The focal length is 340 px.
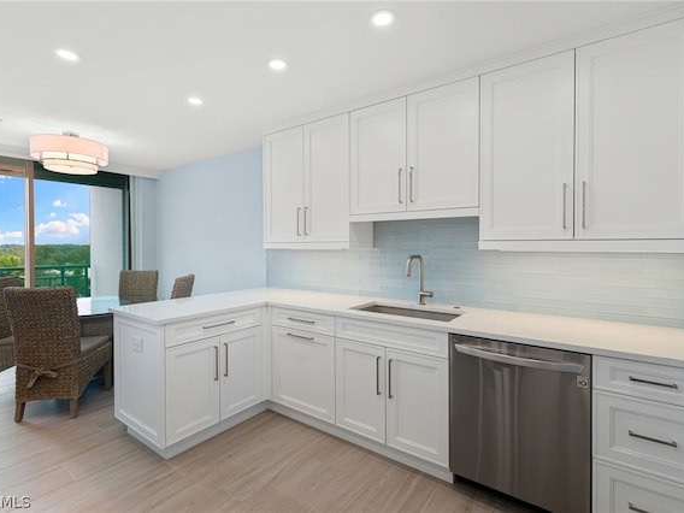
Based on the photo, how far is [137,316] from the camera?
2.14 metres

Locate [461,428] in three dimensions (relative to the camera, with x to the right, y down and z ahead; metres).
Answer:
(0.65, 0.94, 1.86)

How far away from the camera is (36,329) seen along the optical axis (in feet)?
7.98

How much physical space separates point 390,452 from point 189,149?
3702 millimetres

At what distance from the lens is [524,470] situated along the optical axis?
1.69 metres

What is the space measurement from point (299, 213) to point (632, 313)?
2.32 m

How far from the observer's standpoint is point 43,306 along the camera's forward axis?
239 centimetres

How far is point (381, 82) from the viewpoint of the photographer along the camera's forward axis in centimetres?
228

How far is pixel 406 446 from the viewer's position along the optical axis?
81.2 inches

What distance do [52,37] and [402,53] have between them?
1.88 metres

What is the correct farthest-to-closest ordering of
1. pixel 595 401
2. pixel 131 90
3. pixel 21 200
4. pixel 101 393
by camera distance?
1. pixel 21 200
2. pixel 101 393
3. pixel 131 90
4. pixel 595 401

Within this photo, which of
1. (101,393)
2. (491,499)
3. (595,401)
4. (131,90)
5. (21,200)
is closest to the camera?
(595,401)

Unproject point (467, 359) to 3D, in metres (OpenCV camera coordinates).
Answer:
(0.67, 0.55, 1.83)

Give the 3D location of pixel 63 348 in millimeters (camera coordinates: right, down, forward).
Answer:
(-2135, 704, 2500)

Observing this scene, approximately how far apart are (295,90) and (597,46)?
174 centimetres

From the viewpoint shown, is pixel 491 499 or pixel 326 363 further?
pixel 326 363

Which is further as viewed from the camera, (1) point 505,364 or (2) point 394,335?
(2) point 394,335

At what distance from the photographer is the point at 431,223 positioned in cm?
259

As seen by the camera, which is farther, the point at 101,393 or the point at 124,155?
the point at 124,155

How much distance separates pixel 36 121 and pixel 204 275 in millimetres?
2280

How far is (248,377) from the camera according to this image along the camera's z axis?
2.59 meters

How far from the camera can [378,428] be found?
217cm

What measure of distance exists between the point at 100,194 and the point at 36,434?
3.61 meters
